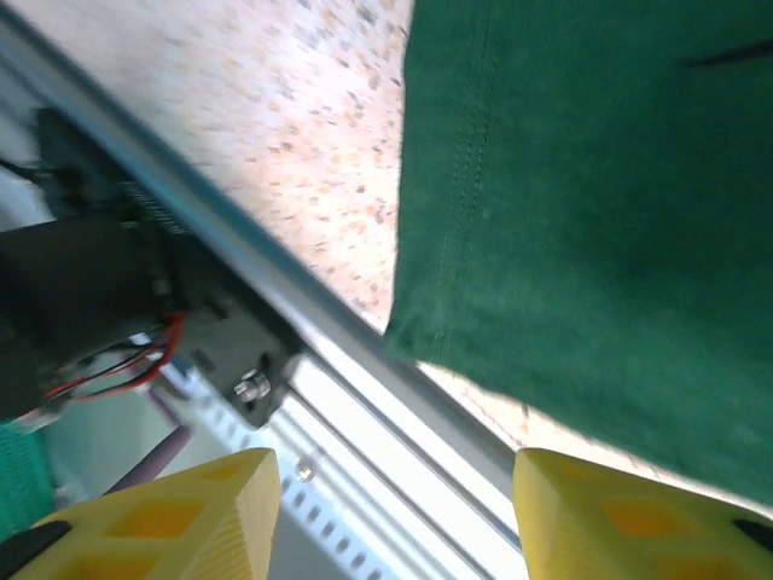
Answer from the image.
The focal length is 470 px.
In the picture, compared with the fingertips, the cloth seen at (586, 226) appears higher.
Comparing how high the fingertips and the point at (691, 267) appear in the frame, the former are lower.
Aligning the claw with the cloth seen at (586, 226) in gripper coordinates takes 49 millimeters right and 34 millimeters up.
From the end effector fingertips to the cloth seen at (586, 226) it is 77 millimeters.
